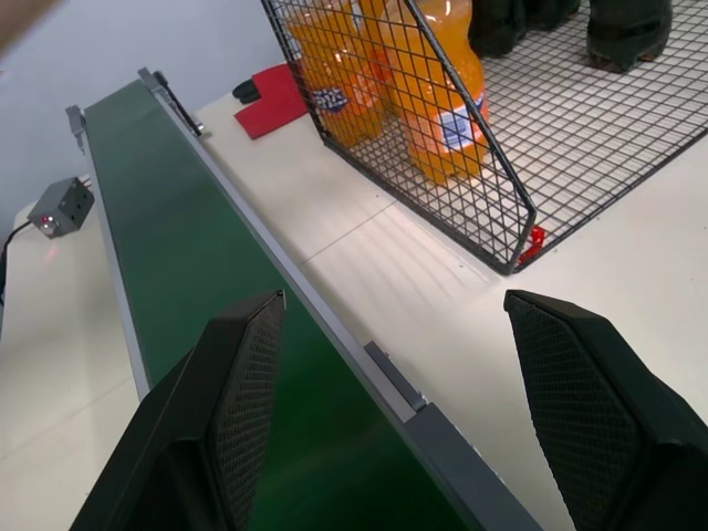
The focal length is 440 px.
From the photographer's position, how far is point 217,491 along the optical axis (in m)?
0.06

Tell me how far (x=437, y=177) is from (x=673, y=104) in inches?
7.20

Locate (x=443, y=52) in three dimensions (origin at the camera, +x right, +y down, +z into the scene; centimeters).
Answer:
(4.1, -9.9, 20.0)

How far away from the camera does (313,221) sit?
365mm

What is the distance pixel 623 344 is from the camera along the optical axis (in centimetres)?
7.2

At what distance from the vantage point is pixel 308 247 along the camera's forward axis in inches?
13.70

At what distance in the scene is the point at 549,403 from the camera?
84mm

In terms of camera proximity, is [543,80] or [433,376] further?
[543,80]

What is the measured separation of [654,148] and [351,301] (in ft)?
0.77

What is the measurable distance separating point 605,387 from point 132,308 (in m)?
0.24

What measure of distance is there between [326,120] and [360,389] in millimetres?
304

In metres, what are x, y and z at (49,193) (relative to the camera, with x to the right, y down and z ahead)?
(-0.362, -0.085, 0.507)

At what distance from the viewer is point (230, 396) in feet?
0.21

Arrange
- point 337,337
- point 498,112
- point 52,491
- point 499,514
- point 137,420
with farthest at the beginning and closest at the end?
1. point 498,112
2. point 52,491
3. point 337,337
4. point 499,514
5. point 137,420

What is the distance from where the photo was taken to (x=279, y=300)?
10.0 cm

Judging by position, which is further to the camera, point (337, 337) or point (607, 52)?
point (607, 52)

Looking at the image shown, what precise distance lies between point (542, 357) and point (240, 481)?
61mm

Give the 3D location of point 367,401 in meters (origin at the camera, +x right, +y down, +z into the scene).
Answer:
(0.005, 0.052, 0.166)

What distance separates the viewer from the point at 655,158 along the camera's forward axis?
292mm

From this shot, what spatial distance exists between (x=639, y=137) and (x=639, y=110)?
36 mm

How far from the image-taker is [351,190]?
377mm

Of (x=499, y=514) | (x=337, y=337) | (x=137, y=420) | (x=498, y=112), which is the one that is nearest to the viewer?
(x=137, y=420)

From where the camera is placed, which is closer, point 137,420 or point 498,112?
point 137,420
